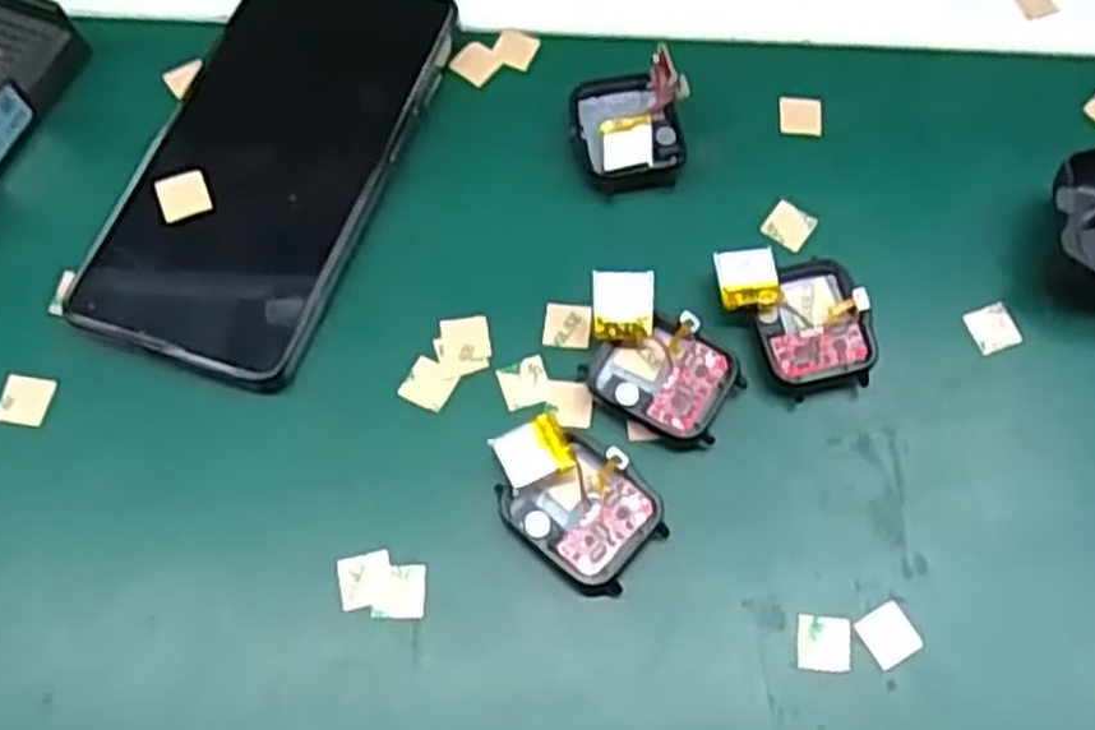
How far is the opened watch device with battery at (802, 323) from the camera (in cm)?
33.0
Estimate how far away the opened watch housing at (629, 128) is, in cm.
36.1
